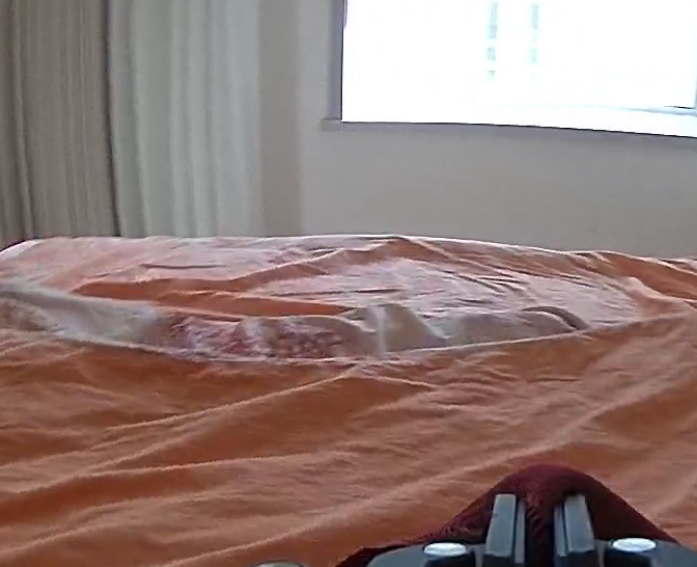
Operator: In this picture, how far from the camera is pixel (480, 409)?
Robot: 63.1 cm
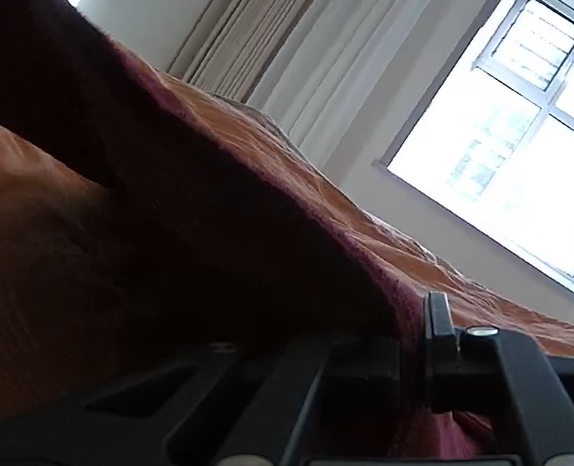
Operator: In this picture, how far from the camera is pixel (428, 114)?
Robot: 300.6 cm
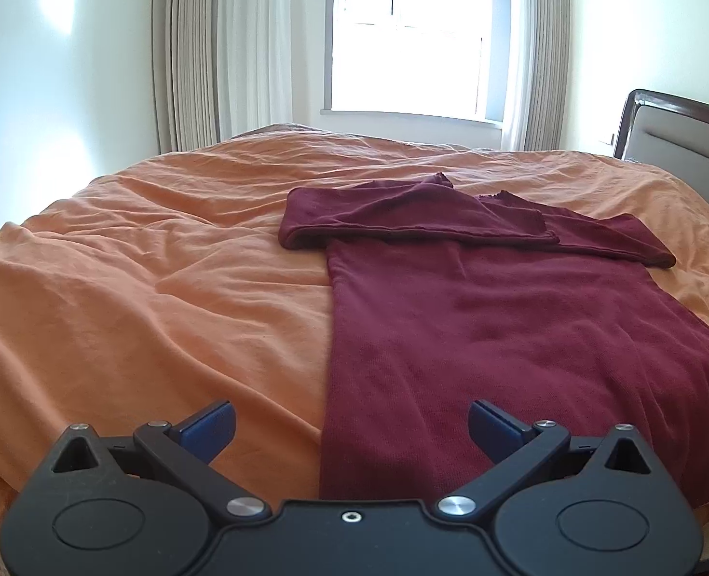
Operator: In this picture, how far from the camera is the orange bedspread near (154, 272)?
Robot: 33.5 cm
